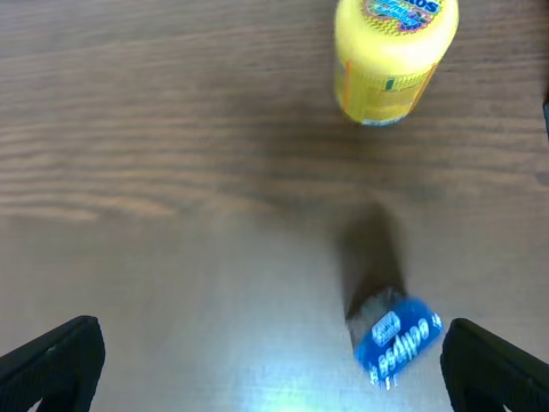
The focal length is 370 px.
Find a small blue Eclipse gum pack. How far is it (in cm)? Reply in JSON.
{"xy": [395, 326], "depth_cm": 16.2}
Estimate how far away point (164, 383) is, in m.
0.25
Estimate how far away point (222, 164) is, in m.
0.27
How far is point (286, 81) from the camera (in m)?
0.27
